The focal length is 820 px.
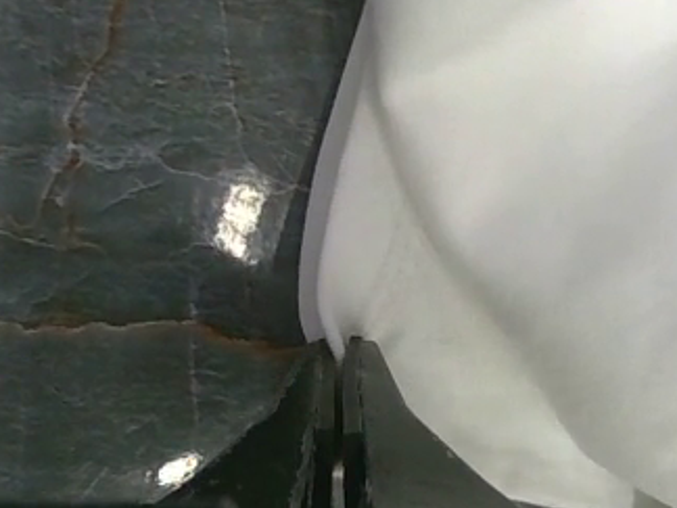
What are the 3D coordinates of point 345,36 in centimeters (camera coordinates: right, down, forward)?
(0.1, -3.7, 14.1)

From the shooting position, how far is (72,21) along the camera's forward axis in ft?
0.41

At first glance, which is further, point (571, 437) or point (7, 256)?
point (571, 437)

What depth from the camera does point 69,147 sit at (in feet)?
0.42

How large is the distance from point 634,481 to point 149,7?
0.12 meters

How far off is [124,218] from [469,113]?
0.06m

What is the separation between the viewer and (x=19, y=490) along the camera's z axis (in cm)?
13.7

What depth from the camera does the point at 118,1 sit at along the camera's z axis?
126mm

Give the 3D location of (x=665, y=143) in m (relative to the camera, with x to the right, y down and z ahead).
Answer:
(0.060, -0.020, 0.150)

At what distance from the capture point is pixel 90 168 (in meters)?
0.13

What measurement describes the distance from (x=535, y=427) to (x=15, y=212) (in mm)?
105

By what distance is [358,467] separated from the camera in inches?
3.58

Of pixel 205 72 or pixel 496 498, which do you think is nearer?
pixel 496 498

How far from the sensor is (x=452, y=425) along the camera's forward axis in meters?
0.16

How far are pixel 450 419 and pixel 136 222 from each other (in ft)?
0.23

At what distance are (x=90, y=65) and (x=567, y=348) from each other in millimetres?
96

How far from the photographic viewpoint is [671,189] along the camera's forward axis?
0.15m

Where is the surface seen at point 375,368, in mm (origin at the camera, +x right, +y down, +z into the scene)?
(6, 17, 124)

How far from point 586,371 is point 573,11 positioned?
2.55 inches

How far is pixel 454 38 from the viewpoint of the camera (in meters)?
0.14

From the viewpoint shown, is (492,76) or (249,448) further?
(492,76)

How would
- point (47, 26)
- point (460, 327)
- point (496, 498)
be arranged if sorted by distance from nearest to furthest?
point (496, 498), point (47, 26), point (460, 327)

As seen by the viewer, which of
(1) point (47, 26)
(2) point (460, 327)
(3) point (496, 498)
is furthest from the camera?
(2) point (460, 327)
